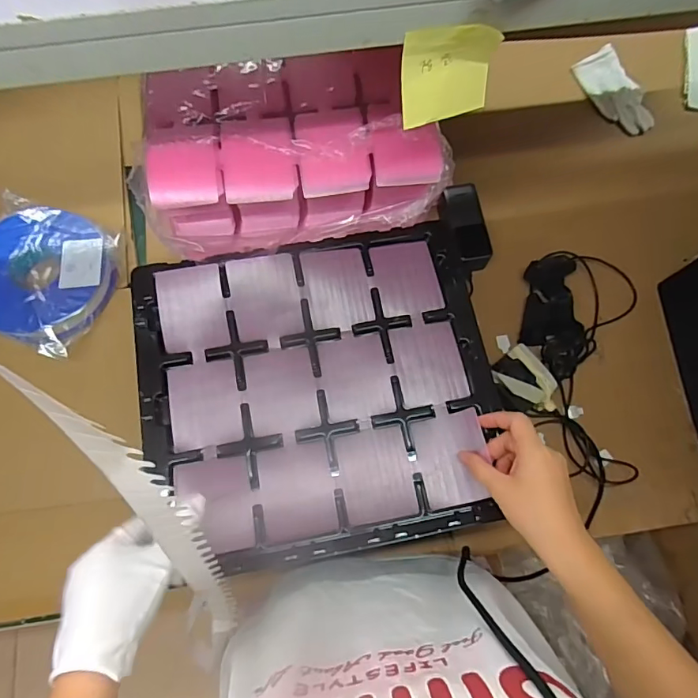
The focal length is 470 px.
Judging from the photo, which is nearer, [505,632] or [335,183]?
[505,632]

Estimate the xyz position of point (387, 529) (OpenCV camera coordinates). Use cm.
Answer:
(3.7, 17.6, 46.3)

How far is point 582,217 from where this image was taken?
2.551 feet

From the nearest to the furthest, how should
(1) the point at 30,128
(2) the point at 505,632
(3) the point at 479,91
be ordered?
(2) the point at 505,632 < (3) the point at 479,91 < (1) the point at 30,128

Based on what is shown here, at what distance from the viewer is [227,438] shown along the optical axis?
1.612 ft

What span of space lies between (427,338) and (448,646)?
0.299 meters

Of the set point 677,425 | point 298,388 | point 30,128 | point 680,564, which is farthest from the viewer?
point 680,564

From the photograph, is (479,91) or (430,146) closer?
(479,91)

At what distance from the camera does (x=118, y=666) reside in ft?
1.109

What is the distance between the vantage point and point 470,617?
34.7 centimetres

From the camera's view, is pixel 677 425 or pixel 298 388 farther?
pixel 677 425

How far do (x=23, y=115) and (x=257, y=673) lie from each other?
0.855 meters

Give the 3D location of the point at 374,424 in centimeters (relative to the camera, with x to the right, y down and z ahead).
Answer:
(2.7, 8.0, 50.0)

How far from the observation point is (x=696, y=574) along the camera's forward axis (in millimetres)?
898

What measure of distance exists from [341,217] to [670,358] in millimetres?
524

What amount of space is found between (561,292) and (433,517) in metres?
0.421

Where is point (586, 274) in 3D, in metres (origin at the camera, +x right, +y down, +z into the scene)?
(0.360, -0.113, 0.720)

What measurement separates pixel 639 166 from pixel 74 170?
3.108 ft

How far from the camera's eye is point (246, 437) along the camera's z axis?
492 millimetres

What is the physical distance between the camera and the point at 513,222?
0.756 m

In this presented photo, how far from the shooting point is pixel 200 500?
437 millimetres

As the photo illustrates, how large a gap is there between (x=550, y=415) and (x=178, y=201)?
0.553 meters

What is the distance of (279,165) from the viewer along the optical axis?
19.95 inches
